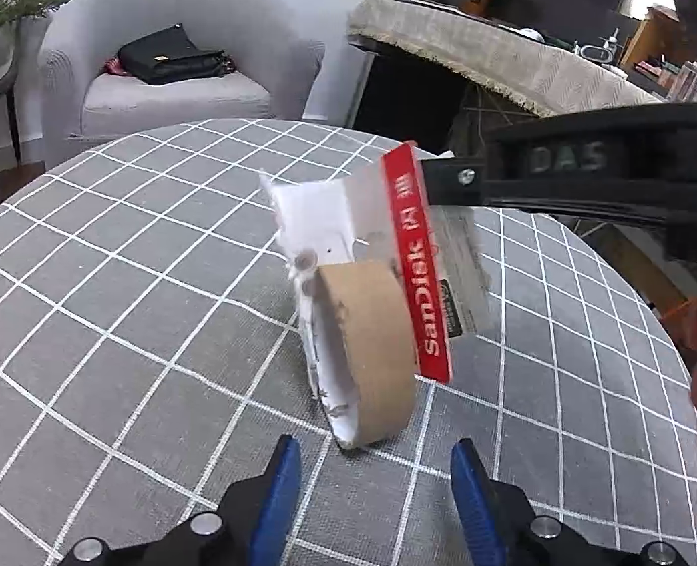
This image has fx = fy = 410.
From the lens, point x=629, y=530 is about 12.2 cm away.
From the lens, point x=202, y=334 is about 15.6 cm away.
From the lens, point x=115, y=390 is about 12.6 cm away.
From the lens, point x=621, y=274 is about 95.1 cm away.
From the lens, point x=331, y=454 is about 12.9 cm away.
